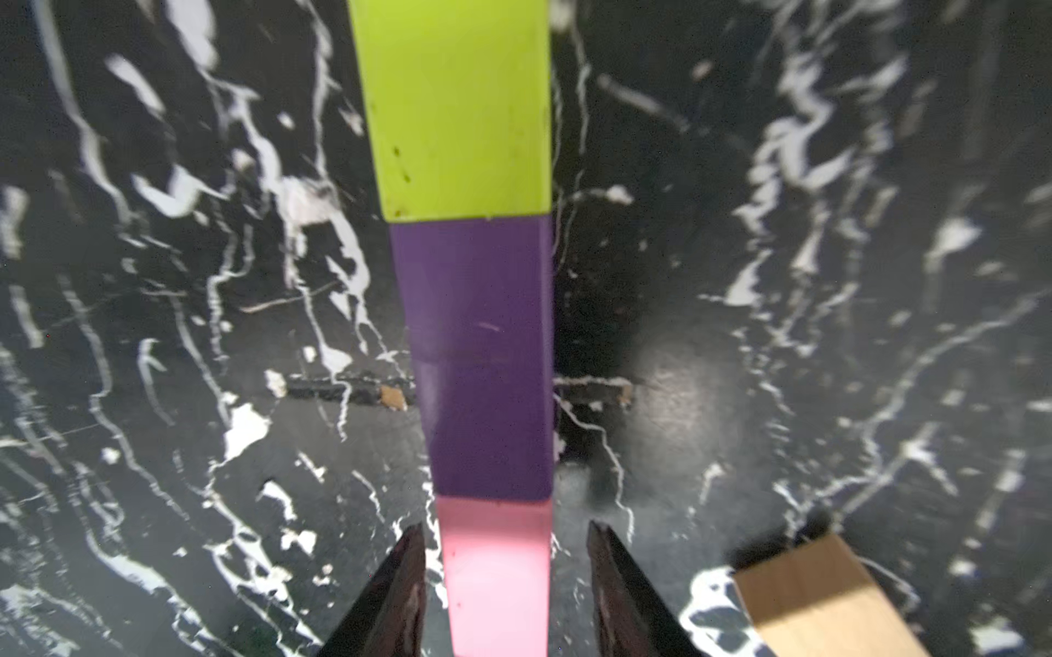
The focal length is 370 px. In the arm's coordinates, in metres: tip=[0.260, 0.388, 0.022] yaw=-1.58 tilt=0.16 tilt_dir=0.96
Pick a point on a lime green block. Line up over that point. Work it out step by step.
Lime green block: pixel (451, 58)
Where the gripper would land: (512, 542)
Gap right in the picture: about -0.010 m
Gap up in the picture: about 0.097 m
Picture right, in the arm's axes = (cos(yaw), sin(yaw)) = (cos(-1.58), sin(-1.58)) = (-0.009, -1.000)
Picture up, in the arm's axes = (-sin(yaw), cos(yaw)) = (1.000, -0.009)
Move = gap right * picture right + gap up * picture up = -0.010 * (-0.009, -1.000) + 0.097 * (1.000, -0.009) = (0.097, 0.009) m
Goal = tip + move = (0.260, 0.388) + (0.097, 0.009) = (0.357, 0.397) m
Distance to move = sqrt(0.097^2 + 0.009^2) = 0.097 m
Lined up already (within 0.02 m)? 0.097 >= 0.02, so no
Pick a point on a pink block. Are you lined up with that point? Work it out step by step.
Pink block: pixel (495, 535)
Where the gripper would land: (512, 542)
Gap right in the picture: about -0.004 m
Gap up in the picture: about 0.007 m
Picture right, in the arm's axes = (cos(yaw), sin(yaw)) = (cos(-1.58), sin(-1.58)) = (-0.009, -1.000)
Picture up, in the arm's axes = (-sin(yaw), cos(yaw)) = (1.000, -0.009)
Move = gap right * picture right + gap up * picture up = -0.004 * (-0.009, -1.000) + 0.007 * (1.000, -0.009) = (0.007, 0.004) m
Goal = tip + move = (0.260, 0.388) + (0.007, 0.004) = (0.267, 0.392) m
Distance to move = sqrt(0.007^2 + 0.004^2) = 0.008 m
Lined up (within 0.02 m)? 0.008 < 0.02, so yes
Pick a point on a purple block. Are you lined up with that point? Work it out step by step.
Purple block: pixel (473, 268)
Where the gripper would land: (512, 542)
Gap right in the picture: about -0.008 m
Gap up in the picture: about 0.067 m
Picture right, in the arm's axes = (cos(yaw), sin(yaw)) = (cos(-1.58), sin(-1.58)) = (-0.009, -1.000)
Picture up, in the arm's axes = (-sin(yaw), cos(yaw)) = (1.000, -0.009)
Move = gap right * picture right + gap up * picture up = -0.008 * (-0.009, -1.000) + 0.067 * (1.000, -0.009) = (0.067, 0.007) m
Goal = tip + move = (0.260, 0.388) + (0.067, 0.007) = (0.327, 0.395) m
Distance to move = sqrt(0.067^2 + 0.007^2) = 0.067 m
Lined up (within 0.02 m)? 0.067 >= 0.02, so no
